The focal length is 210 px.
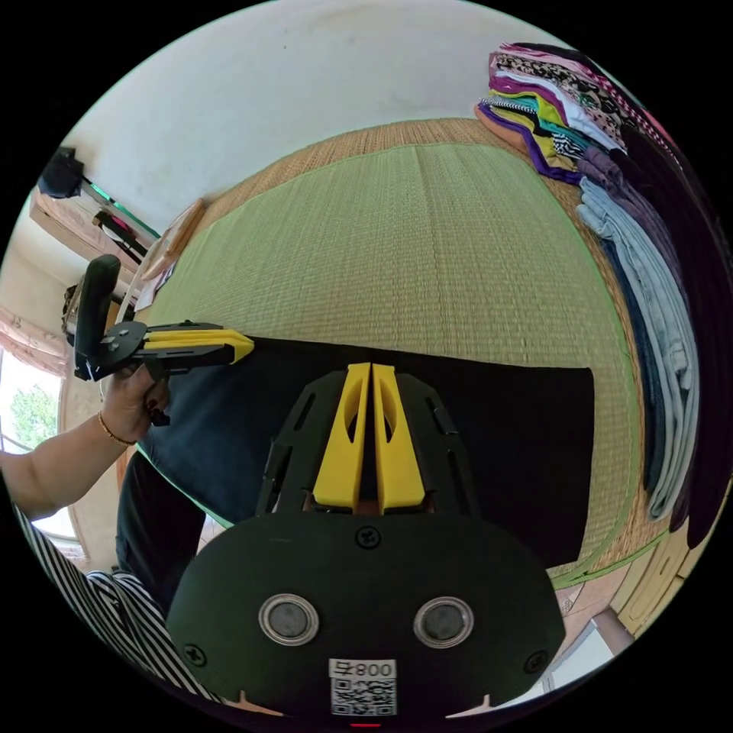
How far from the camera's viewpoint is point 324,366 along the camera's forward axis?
0.712 feet

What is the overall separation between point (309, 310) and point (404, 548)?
260 millimetres

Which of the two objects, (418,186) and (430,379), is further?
(418,186)

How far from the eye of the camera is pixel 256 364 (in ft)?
0.81

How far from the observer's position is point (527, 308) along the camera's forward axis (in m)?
0.17

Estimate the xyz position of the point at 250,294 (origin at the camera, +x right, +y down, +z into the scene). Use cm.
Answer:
(-19.3, -13.2, 30.5)

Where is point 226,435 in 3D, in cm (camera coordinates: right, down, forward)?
(-18.1, 7.7, 23.2)

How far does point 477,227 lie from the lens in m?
0.21

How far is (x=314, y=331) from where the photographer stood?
0.804 ft

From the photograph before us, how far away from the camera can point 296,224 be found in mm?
320

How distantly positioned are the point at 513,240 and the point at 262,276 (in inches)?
14.47

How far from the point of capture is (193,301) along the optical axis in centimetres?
37.7

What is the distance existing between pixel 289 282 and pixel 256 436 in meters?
0.21

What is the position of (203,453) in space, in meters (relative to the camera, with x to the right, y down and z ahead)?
(-0.233, 0.110, 0.237)

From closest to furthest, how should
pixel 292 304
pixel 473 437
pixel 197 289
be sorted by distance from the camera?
pixel 473 437 → pixel 292 304 → pixel 197 289

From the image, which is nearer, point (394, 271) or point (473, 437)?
point (473, 437)

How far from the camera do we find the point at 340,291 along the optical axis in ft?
0.81

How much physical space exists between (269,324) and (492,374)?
27.4 cm

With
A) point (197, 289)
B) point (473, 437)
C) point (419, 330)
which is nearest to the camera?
point (473, 437)

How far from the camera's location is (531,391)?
0.488 feet

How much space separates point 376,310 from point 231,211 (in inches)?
25.50

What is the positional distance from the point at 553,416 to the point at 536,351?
0.06m

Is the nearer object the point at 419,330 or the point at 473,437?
the point at 473,437
